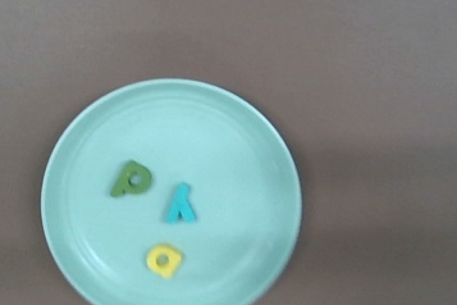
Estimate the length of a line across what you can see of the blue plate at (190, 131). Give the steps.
Real span ≈ 19.8 cm
Edge pixels: (41, 204), (300, 204)
Apparent span = 300 - 41 = 259 px
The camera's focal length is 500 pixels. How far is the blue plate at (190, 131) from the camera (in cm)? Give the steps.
Depth = focal length × real span / apparent span = 500 × 19.8 / 259 = 38.2 cm
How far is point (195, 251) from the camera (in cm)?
40.7
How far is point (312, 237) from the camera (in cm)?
41.2
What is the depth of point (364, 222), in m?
0.410
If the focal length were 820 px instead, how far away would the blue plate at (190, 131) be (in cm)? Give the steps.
Depth = focal length × real span / apparent span = 820 × 19.8 / 259 = 62.7 cm
